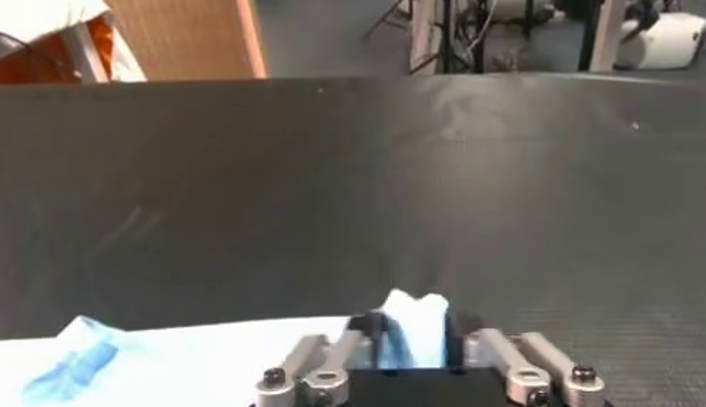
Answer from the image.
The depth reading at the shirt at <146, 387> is 22 centimetres.
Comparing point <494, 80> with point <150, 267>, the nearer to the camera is point <150, 267>.
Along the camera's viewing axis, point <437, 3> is 229 centimetres out.
